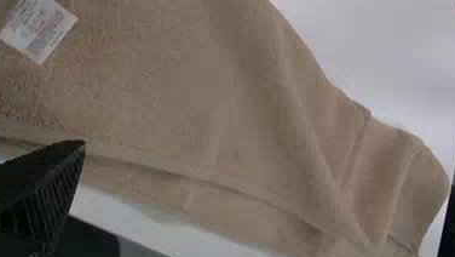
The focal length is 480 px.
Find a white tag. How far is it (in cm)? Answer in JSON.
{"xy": [38, 23], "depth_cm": 22.9}
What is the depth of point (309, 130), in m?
0.434
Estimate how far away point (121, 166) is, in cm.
28.4
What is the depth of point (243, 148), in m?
0.374
